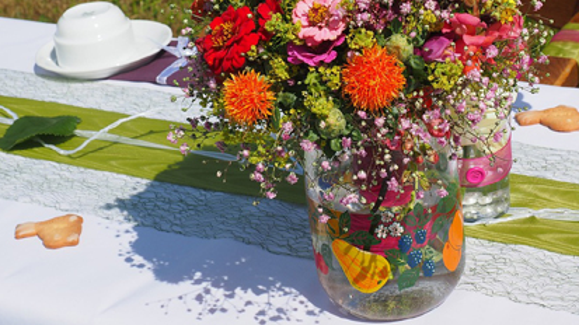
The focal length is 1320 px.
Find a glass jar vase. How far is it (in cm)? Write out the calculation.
Location: (386, 229)
Opposite edges: (366, 147), (410, 317)
Apparent size = sqrt((410 - 366)**2 + (317 - 147)**2) = 176 px
Real size ~ 14.0 cm
Depth = focal length * real size / apparent size = 1320 * 14.0 / 176 = 105.0 cm
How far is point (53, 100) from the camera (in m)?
1.445
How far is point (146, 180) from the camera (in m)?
1.280
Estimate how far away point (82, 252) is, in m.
1.173
